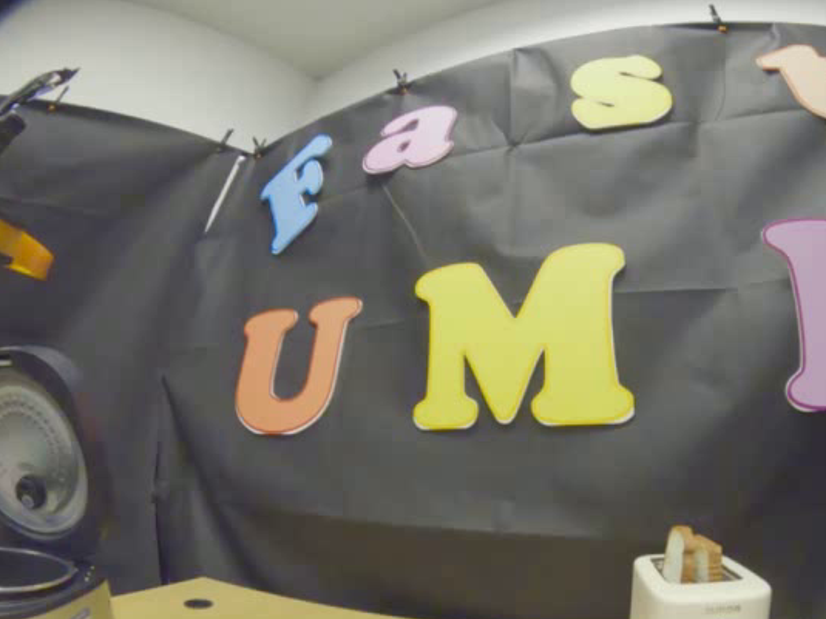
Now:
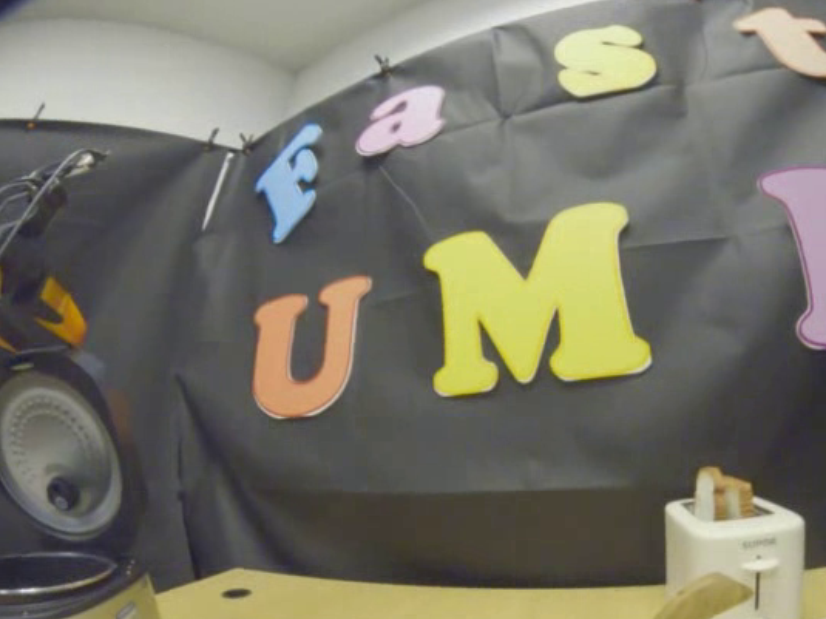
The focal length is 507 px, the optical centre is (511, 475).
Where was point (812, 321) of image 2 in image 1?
[803, 382]
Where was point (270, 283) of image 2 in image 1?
[264, 294]
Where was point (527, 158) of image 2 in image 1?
[530, 189]
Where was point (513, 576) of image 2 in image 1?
[474, 615]
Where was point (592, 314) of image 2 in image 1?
[578, 359]
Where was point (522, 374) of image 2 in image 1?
[502, 414]
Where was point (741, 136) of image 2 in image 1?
[751, 181]
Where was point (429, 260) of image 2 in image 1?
[421, 288]
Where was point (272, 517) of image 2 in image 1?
[243, 531]
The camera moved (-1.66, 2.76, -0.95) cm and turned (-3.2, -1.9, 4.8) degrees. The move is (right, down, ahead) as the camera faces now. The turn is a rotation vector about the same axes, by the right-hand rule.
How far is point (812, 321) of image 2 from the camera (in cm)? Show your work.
Same point in image 1: (803, 382)
Lens distortion: too large to triangulate
Depth ≈ 57.7 cm
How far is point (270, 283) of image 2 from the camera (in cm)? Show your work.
Same point in image 1: (264, 294)
Lens distortion: too large to triangulate
Depth ≈ 102.3 cm
